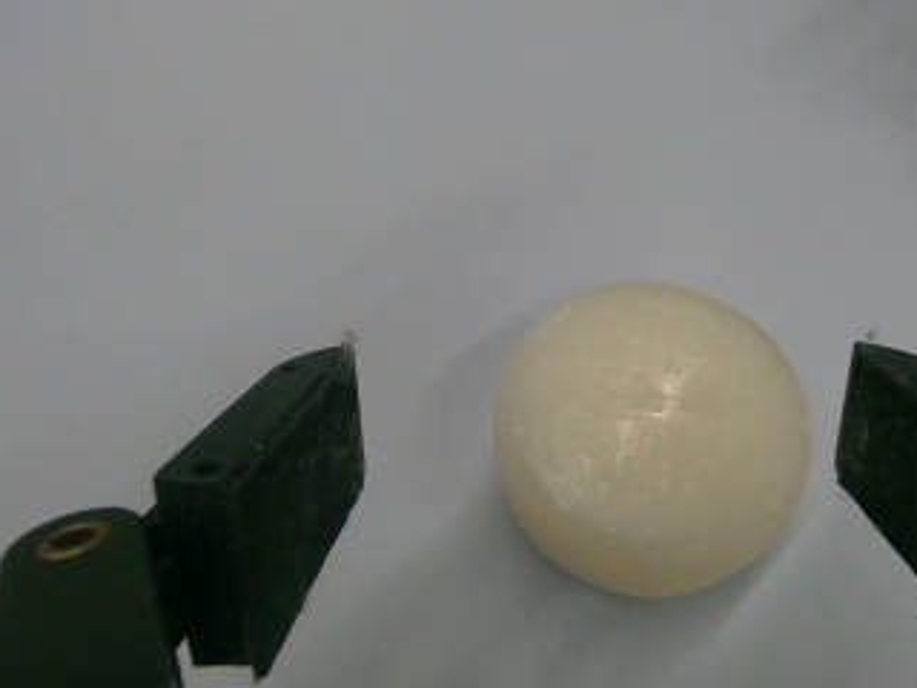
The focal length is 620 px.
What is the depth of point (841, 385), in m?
0.169
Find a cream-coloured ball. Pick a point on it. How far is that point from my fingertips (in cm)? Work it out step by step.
Where the fingertips would meet: pixel (589, 385), depth ≈ 11.4 cm
Cream-coloured ball: pixel (651, 417), depth ≈ 12.2 cm
Forward = object depth − fingertip depth = 12.2 − 11.4 = 0.8 cm
Right of the fingertips ≈ 1.3 cm
Down from the fingertips ≈ 0.7 cm
Straight-line distance = √(forward² + right² + down²) = √(0.8² + 1.3² + 0.7²) = 1.7 cm
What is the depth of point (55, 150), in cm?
21.0
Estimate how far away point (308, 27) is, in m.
0.249
